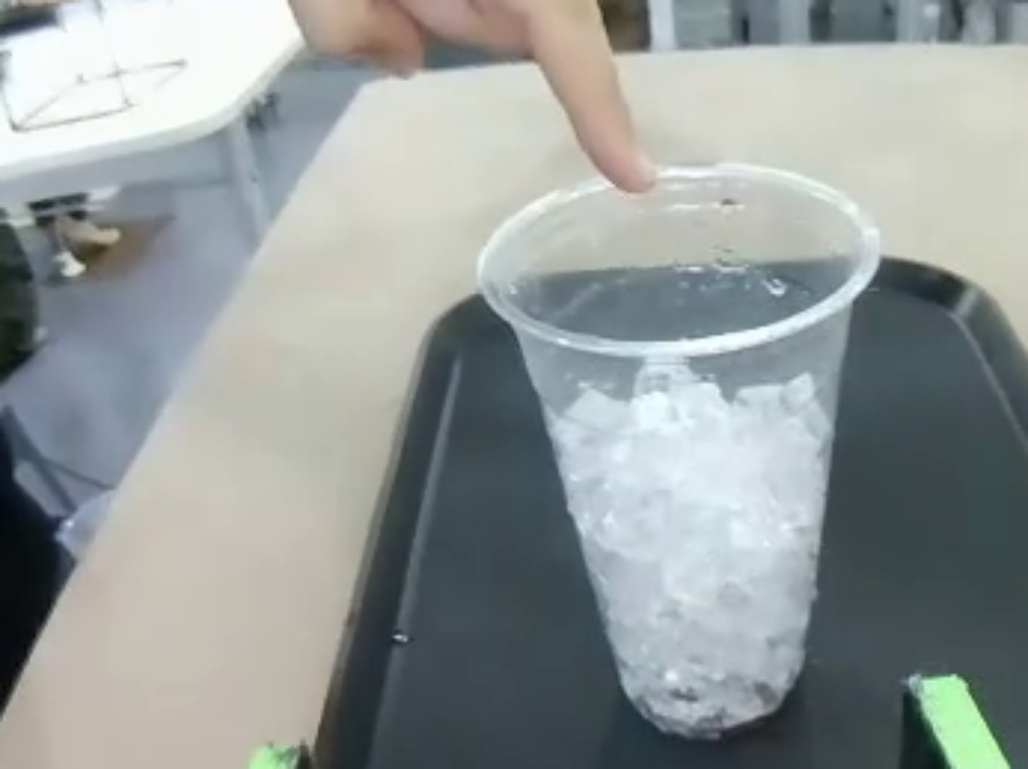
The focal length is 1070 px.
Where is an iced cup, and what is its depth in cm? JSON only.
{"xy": [711, 500], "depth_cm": 24.4}
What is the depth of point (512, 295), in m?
0.246
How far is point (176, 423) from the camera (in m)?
0.470
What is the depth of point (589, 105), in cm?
26.7
